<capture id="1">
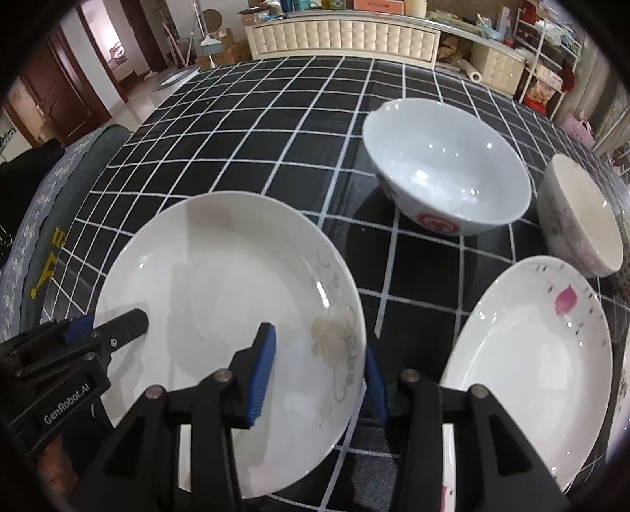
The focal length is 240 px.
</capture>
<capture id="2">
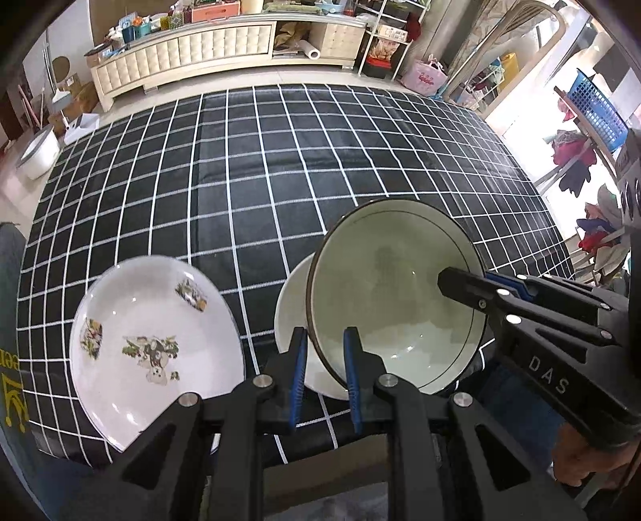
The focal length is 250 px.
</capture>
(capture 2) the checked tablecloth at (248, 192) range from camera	25.9 cm
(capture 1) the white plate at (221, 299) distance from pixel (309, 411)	7.9 cm
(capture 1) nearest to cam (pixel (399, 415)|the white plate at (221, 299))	pixel (399, 415)
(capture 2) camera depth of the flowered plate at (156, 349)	16.1 cm
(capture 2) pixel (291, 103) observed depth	34.1 cm
